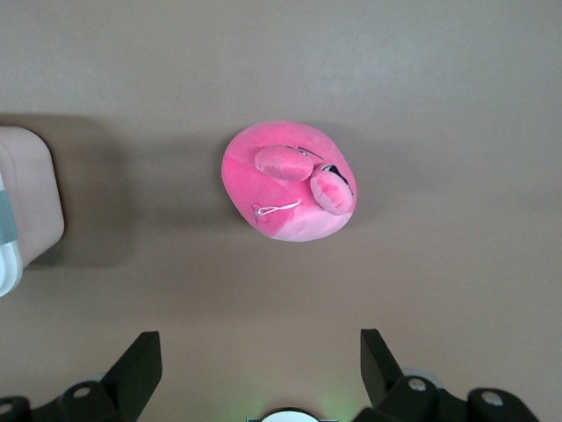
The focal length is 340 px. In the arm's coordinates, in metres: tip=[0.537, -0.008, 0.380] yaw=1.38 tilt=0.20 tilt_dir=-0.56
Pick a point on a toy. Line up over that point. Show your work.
Toy: pixel (289, 180)
Where the gripper would land: (285, 205)
Offset right in the image ≈ 0.005 m
Offset up in the image ≈ 0.033 m
Image right, in the arm's axes = (cos(yaw), sin(yaw)) = (cos(1.38), sin(1.38)) = (0.190, 0.982)
Image up, in the arm's axes = (-sin(yaw), cos(yaw)) = (-0.982, 0.190)
Move = offset right * image right + offset up * image up = 0.005 * (0.190, 0.982) + 0.033 * (-0.982, 0.190) = (-0.031, 0.011) m
Target = tip + move = (0.537, -0.008) + (-0.031, 0.011) = (0.506, 0.003) m
Distance to move = sqrt((-0.031)^2 + 0.011^2) = 0.033 m
Lined up before the move (within 0.02 m)? 0.033 >= 0.02, so no
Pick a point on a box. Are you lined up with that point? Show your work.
Box: pixel (28, 207)
Where the gripper would land: (285, 205)
Offset right in the image ≈ -0.331 m
Offset up in the image ≈ -0.011 m
Image right, in the arm's axes = (cos(yaw), sin(yaw)) = (cos(1.38), sin(1.38)) = (0.190, 0.982)
Image up, in the arm's axes = (-sin(yaw), cos(yaw)) = (-0.982, 0.190)
Move = offset right * image right + offset up * image up = -0.331 * (0.190, 0.982) + (-0.011) * (-0.982, 0.190) = (-0.052, -0.327) m
Target = tip + move = (0.537, -0.008) + (-0.052, -0.327) = (0.485, -0.335) m
Distance to move = sqrt((-0.052)^2 + (-0.327)^2) = 0.331 m
Lined up (within 0.02 m)? 0.331 >= 0.02, so no
